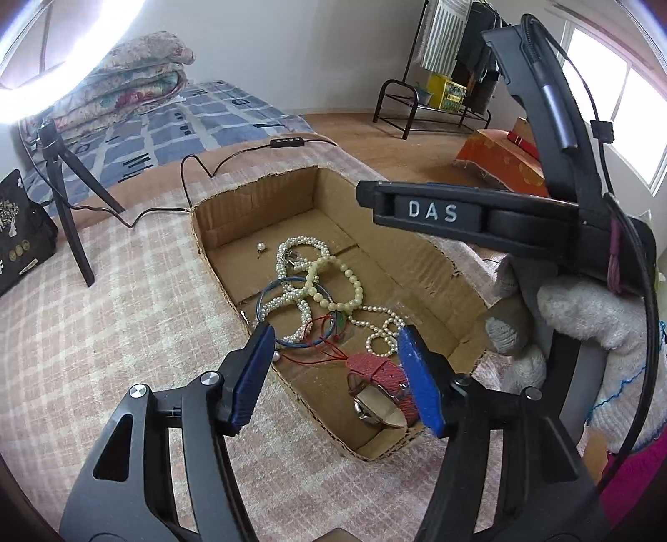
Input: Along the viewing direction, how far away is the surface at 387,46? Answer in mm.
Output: 1415 mm from the camera.
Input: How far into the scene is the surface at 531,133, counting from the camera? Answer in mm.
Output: Estimated at 1148 mm.
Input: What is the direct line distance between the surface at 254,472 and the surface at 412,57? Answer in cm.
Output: Straight line: 197.9 cm.
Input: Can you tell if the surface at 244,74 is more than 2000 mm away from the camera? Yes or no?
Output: No
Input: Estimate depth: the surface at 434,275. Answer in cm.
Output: Approximately 23.8 cm.
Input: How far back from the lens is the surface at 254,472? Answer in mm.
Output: Roughly 134 mm.
